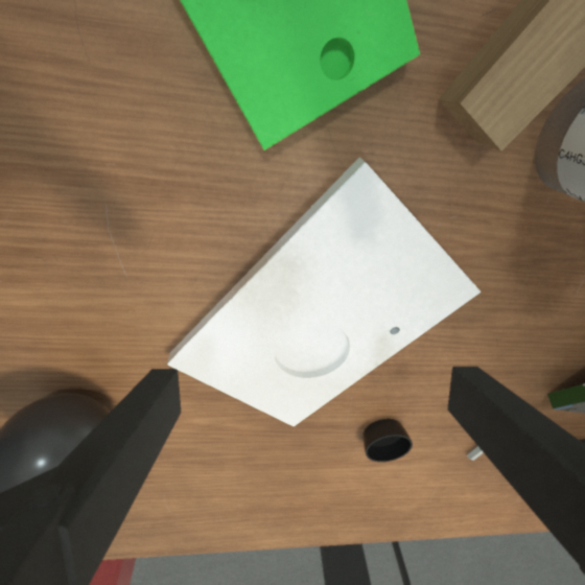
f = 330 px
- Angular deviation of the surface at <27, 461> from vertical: 40 degrees
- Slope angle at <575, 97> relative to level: 90 degrees
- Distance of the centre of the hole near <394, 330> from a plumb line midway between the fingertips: 76 mm
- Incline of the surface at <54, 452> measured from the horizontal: 61 degrees
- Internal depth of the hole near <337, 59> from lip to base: 6 mm
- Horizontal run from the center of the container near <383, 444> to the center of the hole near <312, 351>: 128 mm
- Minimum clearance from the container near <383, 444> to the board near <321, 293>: 59 mm
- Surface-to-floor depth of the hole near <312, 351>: 6 mm
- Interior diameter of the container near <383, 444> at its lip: 36 mm
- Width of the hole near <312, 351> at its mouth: 49 mm
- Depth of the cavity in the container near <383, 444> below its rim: 12 mm
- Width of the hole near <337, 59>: 13 mm
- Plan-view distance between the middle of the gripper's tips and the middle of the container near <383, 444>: 183 mm
